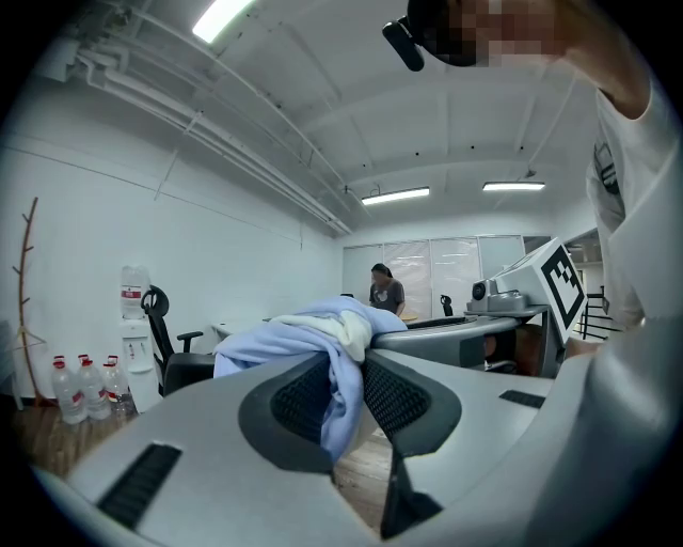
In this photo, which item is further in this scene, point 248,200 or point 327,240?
point 327,240

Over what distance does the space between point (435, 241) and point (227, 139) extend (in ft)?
12.66

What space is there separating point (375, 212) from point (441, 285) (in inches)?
91.32

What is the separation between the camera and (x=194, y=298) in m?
1.42

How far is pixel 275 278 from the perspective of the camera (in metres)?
2.51

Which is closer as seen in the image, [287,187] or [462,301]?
[287,187]

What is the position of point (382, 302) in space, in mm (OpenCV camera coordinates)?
(538, 401, 2106)

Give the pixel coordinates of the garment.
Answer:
[310,330]

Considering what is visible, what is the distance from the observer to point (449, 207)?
307.5 cm

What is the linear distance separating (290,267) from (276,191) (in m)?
1.36

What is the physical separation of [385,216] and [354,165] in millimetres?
1409

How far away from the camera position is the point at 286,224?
2735 millimetres

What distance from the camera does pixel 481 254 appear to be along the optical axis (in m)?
2.73

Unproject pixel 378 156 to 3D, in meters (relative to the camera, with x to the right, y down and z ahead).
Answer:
(0.667, -2.170, 2.585)

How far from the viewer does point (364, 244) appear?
3870 mm

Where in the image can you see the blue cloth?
(344, 397)

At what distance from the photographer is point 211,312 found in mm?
1593

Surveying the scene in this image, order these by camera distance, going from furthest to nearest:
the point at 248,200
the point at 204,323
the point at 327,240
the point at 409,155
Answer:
the point at 327,240, the point at 409,155, the point at 248,200, the point at 204,323

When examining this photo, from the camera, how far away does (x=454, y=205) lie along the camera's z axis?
3.03 meters
